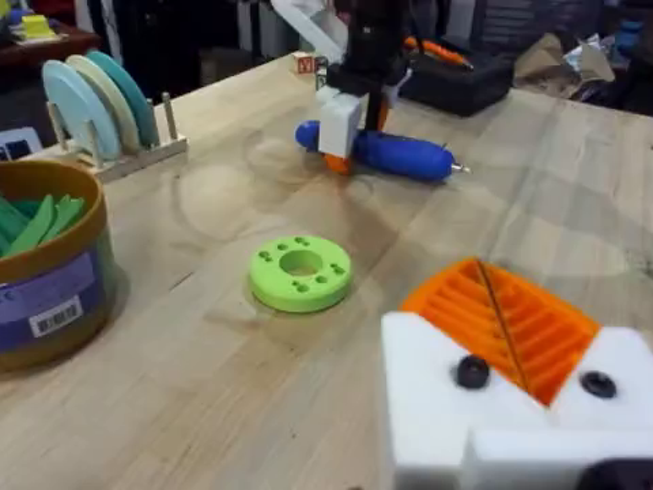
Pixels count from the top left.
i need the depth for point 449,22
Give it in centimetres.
245.6 centimetres.
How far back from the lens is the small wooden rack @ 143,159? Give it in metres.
0.604 metres.
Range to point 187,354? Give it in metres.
0.370 metres.
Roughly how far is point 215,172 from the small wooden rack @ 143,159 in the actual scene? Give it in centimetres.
8.6 centimetres.
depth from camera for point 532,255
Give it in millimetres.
478 millimetres.
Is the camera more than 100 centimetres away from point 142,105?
No.
